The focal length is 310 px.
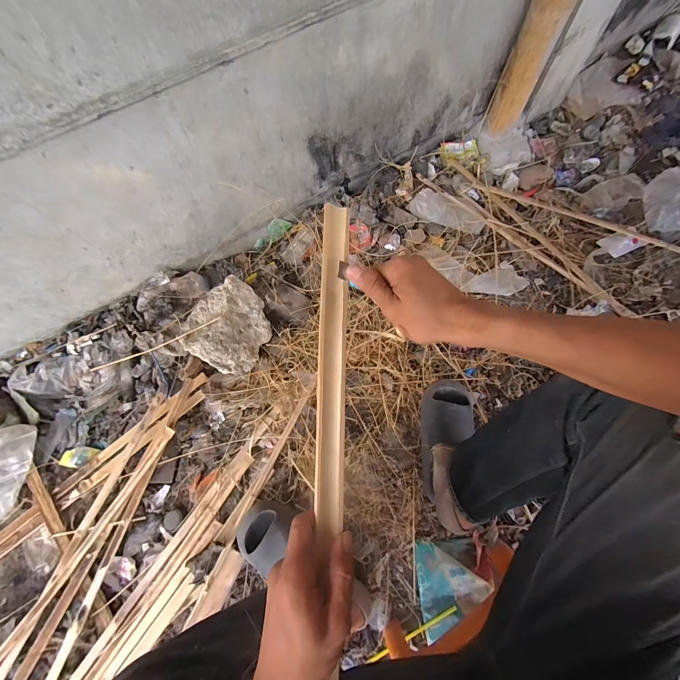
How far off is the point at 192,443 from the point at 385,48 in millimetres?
1007

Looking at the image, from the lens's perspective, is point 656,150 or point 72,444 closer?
point 72,444

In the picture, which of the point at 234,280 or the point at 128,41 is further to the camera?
the point at 234,280

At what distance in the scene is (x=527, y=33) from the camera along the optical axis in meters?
0.756

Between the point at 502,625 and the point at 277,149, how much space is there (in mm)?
936

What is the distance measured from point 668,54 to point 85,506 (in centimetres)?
211.6

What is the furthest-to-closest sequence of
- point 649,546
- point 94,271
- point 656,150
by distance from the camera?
point 656,150, point 94,271, point 649,546

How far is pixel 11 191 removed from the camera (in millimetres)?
527

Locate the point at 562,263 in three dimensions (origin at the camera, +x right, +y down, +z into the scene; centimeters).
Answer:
(59.4, -20.4, 81.8)

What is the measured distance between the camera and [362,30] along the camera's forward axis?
60.6 centimetres

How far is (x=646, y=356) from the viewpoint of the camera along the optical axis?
243mm

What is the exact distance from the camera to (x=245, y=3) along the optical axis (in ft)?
1.595

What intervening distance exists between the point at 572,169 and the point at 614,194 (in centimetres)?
14.2

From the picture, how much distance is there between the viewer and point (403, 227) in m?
0.921

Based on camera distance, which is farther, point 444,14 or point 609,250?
point 609,250

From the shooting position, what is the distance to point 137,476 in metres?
0.696

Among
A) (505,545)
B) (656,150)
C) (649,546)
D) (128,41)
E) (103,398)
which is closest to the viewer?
(649,546)

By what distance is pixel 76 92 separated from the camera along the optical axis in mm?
468

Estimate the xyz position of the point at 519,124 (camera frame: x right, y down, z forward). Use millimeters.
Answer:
(570, -683, 970)

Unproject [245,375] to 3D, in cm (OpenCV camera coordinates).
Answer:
(-24.2, 9.0, 77.9)

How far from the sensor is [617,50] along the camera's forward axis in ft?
3.297

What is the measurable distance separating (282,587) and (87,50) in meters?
0.722

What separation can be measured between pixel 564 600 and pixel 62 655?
92.2 centimetres
